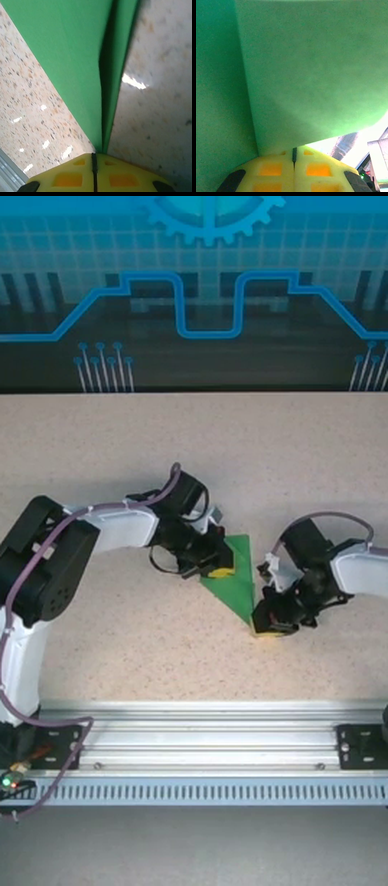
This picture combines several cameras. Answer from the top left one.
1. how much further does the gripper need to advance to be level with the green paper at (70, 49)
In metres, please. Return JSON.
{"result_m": 0.009}
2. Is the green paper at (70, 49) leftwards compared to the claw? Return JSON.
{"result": true}
